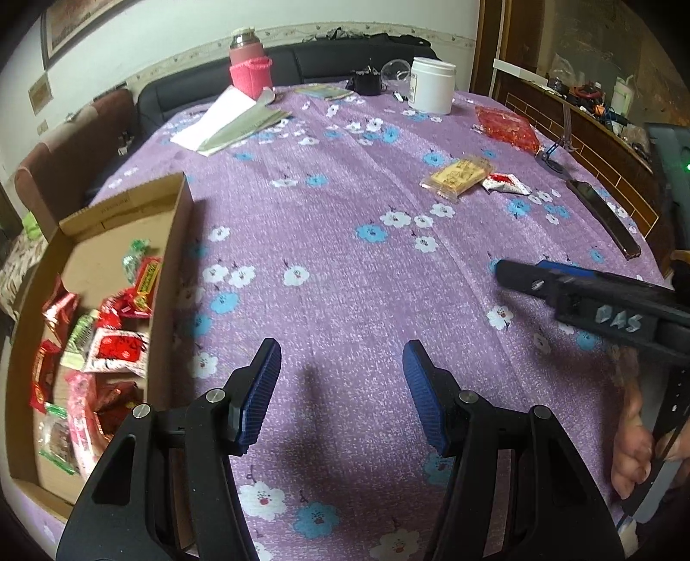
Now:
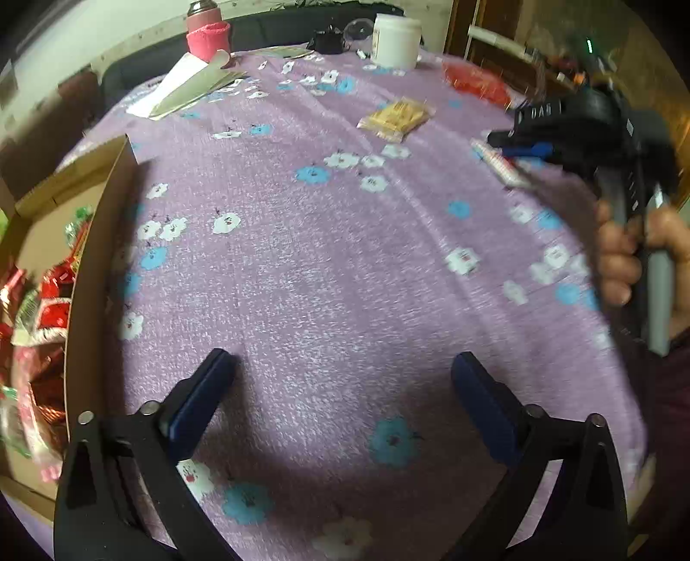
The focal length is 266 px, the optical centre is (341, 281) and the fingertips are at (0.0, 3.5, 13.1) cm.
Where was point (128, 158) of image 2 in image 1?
[186, 196]
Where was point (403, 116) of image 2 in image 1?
[462, 175]
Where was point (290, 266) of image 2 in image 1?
[359, 322]
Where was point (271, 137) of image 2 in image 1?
[328, 190]
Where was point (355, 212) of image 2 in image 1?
[412, 272]
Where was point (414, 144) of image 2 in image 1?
[460, 203]
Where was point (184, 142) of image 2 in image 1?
[240, 185]
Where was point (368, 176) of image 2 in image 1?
[421, 236]
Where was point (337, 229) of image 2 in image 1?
[397, 288]
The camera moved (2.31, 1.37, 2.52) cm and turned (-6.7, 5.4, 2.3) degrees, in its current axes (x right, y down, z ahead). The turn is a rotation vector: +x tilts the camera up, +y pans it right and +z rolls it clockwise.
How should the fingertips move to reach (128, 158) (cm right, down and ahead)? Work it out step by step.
Same point in image 1: (186, 196)
Lens distortion: too large to triangulate
Estimated depth ≈ 16.4 cm
Right of the camera ≈ -19.4 cm
Down from the camera ≈ -11.3 cm
From the fingertips = (right, down, depth) − fingertips = (-19.4, -11.3, 16.4) − (0.0, 3.5, 13.1) = (-19.4, -14.8, 3.3) cm
If I closed now, would that point be between the fingertips? no
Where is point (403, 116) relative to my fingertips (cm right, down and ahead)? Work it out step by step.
Same point in image 1: (462, 175)
Lens distortion: too large to triangulate
Estimated depth ≈ 22.0 cm
Right of the camera ≈ 6.0 cm
Down from the camera ≈ -16.2 cm
From the fingertips = (right, down, depth) − fingertips = (6.0, -16.2, 22.0) − (0.0, 3.5, 13.1) = (6.0, -19.7, 8.9) cm
If I closed now, would that point be between the fingertips? no
